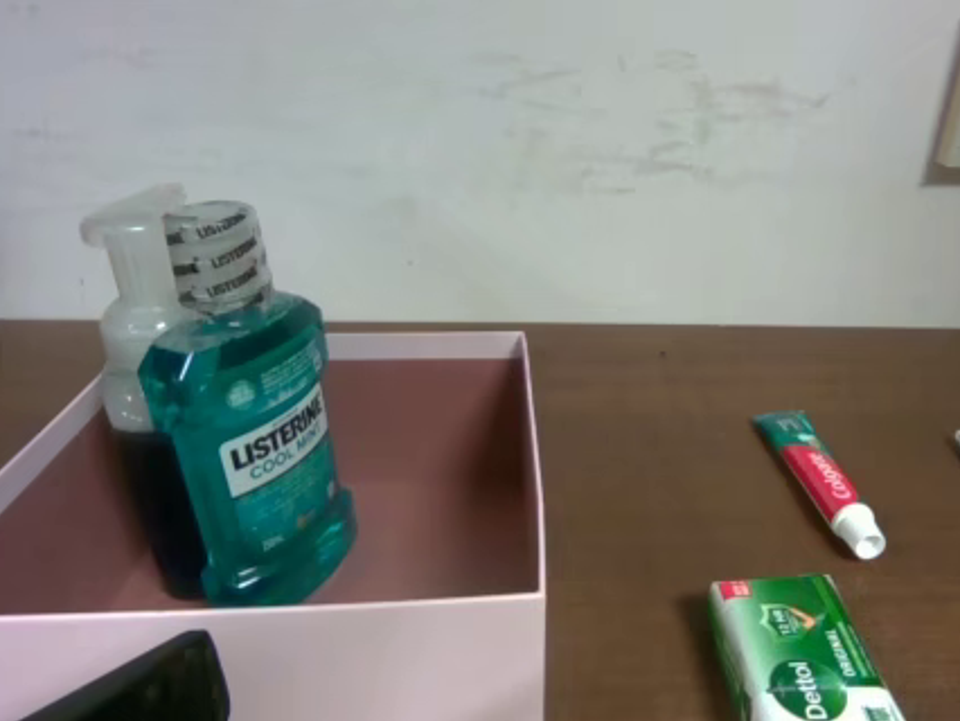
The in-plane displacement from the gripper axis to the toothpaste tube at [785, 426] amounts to 13 cm to the right and 13 cm down.
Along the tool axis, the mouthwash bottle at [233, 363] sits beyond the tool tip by 17 cm.
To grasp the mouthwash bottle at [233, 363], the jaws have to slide left.
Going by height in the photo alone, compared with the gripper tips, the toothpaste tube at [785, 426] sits higher.
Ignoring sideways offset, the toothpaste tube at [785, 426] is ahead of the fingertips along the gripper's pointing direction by 34 cm.
